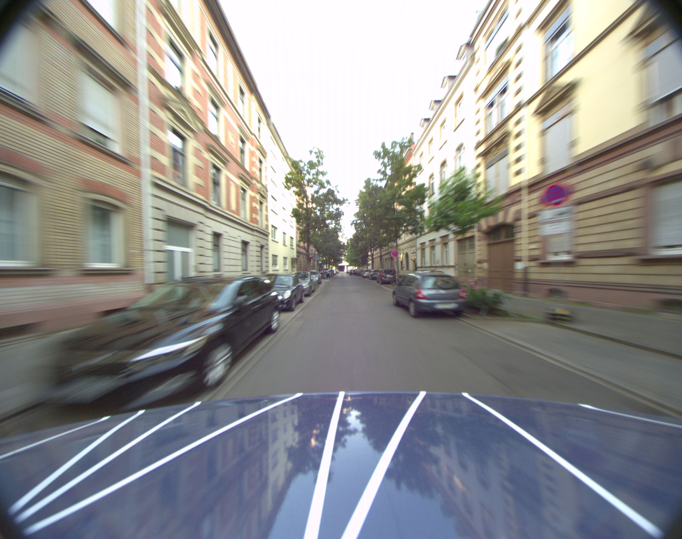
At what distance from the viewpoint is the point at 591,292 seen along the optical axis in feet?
26.3

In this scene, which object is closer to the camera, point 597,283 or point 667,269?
point 667,269

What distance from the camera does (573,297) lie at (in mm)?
8651

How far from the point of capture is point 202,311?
4615 mm

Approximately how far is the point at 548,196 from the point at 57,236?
11.9 metres

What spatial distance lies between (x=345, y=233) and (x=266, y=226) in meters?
32.9

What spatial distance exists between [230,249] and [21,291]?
9.23 m

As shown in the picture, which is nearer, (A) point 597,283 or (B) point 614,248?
(B) point 614,248

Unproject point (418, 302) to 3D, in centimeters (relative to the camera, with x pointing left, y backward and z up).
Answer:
(-227, -713, -89)

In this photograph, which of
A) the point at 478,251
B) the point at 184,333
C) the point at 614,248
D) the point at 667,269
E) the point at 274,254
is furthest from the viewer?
the point at 274,254

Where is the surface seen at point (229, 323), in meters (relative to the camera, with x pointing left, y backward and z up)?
(1.76, -3.72, -0.80)

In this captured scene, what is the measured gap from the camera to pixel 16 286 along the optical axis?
4.82 m

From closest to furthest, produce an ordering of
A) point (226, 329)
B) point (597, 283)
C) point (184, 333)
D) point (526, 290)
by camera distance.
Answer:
point (184, 333) < point (226, 329) < point (597, 283) < point (526, 290)

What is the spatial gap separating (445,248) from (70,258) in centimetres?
2098

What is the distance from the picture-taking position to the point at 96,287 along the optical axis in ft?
20.9

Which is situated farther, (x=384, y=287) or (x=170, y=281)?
(x=384, y=287)

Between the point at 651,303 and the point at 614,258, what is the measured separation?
1.50 meters

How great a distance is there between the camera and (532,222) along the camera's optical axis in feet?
34.6

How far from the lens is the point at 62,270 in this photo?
5633mm

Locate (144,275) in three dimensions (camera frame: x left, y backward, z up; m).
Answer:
(6.48, -7.86, -0.11)

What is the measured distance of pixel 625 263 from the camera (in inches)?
279

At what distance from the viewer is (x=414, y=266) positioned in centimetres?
2873

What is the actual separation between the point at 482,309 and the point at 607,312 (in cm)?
372
